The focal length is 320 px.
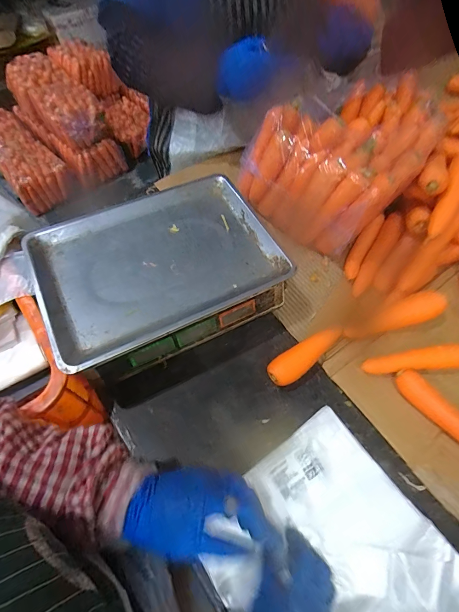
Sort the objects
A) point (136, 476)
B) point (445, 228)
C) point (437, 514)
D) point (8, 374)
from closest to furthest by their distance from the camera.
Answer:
point (136, 476) < point (437, 514) < point (8, 374) < point (445, 228)

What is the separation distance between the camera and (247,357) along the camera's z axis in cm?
50.9

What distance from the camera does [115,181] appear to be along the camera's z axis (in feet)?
6.37

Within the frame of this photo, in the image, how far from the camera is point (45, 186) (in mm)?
1596

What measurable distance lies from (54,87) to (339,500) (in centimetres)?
204.4

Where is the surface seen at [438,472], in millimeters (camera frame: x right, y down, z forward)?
(272, 217, 418)

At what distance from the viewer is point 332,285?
565 millimetres

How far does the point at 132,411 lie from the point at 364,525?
1.070 feet

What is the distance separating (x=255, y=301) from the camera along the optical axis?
0.49m

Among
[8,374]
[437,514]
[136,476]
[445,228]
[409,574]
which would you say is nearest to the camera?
[136,476]

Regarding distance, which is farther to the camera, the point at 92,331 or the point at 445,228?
the point at 445,228

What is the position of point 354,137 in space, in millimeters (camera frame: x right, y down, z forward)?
(199, -267, 511)

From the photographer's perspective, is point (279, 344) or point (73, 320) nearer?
point (73, 320)

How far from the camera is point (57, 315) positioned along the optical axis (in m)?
0.42

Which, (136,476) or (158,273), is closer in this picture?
(136,476)

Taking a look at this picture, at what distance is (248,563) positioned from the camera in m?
0.36

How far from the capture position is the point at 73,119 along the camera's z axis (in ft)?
5.08

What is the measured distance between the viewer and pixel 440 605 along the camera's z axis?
0.34 meters

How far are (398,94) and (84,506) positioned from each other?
0.74m

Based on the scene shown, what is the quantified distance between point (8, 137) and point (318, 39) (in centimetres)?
180.9

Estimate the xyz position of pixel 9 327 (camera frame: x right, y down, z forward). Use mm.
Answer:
(-328, 32, 479)

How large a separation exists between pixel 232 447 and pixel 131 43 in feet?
2.29

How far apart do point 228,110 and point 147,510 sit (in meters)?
0.68
